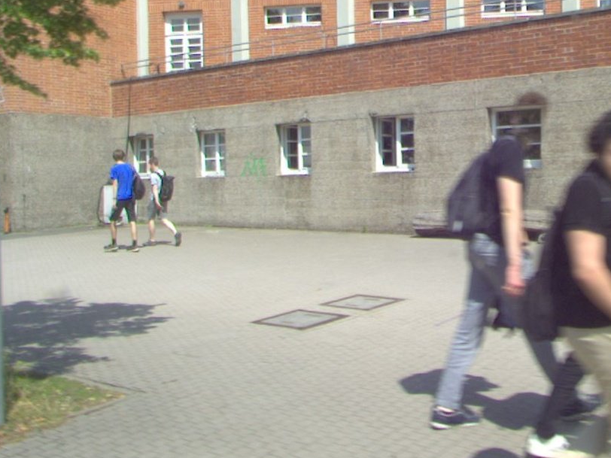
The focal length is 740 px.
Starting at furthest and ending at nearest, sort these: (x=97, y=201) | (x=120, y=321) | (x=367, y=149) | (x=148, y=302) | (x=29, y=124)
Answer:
1. (x=97, y=201)
2. (x=29, y=124)
3. (x=367, y=149)
4. (x=148, y=302)
5. (x=120, y=321)

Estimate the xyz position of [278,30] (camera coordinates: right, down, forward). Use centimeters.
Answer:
(-79, -572, 2225)

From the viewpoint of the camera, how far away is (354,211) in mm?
16805

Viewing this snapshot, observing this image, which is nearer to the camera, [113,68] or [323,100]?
[323,100]

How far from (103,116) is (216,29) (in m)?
4.10

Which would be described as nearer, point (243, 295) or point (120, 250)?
point (243, 295)

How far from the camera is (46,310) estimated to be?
28.9 ft

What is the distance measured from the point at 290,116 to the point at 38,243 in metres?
6.05

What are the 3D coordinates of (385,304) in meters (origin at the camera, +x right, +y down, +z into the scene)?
(0.88, 0.81, 8.14)

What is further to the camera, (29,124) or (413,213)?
(29,124)

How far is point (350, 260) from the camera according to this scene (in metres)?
11.9

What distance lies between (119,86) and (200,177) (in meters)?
4.41

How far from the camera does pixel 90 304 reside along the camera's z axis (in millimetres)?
9131

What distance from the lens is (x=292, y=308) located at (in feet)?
26.7

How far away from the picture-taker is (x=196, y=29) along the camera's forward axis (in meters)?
25.1

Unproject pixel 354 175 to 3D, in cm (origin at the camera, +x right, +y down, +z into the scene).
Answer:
(113, -116, 1679)

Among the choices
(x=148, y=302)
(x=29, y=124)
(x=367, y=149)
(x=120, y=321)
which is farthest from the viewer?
(x=29, y=124)

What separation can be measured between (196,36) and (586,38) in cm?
1362

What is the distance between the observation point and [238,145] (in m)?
19.3

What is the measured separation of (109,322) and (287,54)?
15.5 metres

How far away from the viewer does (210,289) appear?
9727mm

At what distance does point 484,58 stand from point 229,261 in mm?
6367

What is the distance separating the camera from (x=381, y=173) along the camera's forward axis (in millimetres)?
16282
